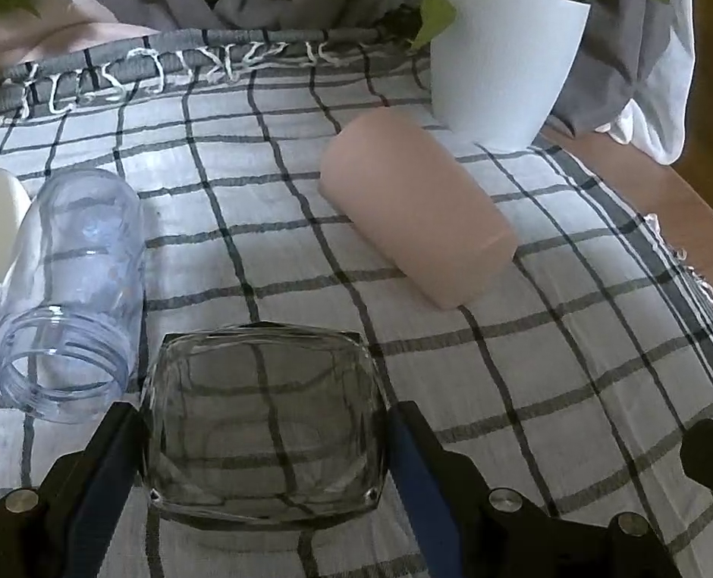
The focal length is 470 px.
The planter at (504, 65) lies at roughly 33.0 cm from the camera.
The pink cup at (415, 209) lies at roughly 23.8 cm from the camera.
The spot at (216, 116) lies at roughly 37.4 cm from the camera.
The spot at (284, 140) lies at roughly 35.7 cm from the camera.
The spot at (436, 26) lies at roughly 29.9 cm from the camera.
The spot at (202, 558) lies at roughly 15.4 cm from the camera.
